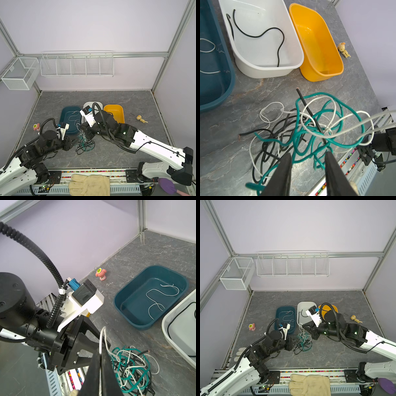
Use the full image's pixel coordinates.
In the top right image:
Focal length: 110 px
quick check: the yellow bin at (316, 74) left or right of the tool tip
right
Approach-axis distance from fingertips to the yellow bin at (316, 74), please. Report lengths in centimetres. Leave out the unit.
24.7
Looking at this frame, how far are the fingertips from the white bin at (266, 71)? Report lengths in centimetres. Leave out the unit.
18.3
